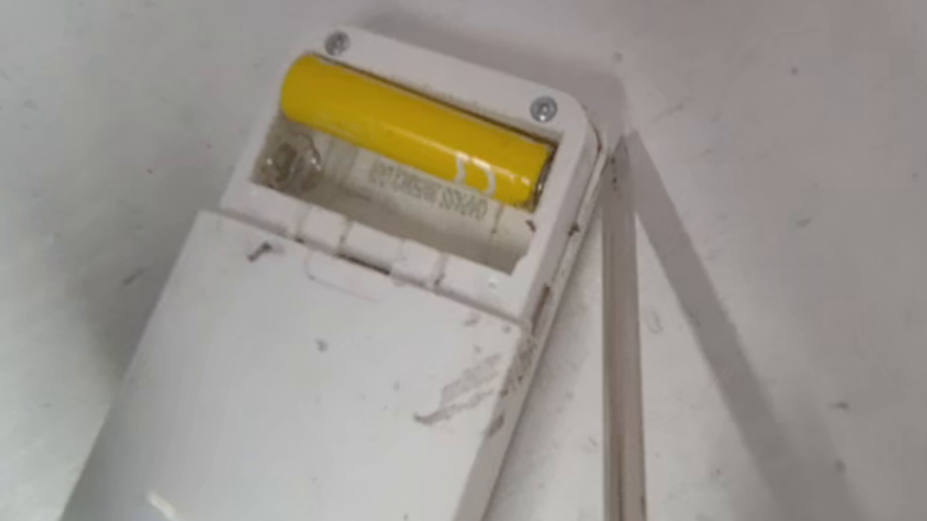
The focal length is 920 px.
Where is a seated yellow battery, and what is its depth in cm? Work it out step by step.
Location: (403, 126)
Edges: (283, 81), (541, 179)
Size in pixels = sqrt((541 - 283)^2 + (179 - 81)^2) = 276 px
Real size ≈ 4.3 cm
Depth = focal length * real size / size in pixels = 920 * 4.3 / 276 = 14.3 cm
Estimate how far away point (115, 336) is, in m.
0.152
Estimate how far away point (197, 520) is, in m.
0.126
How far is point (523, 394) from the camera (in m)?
0.139
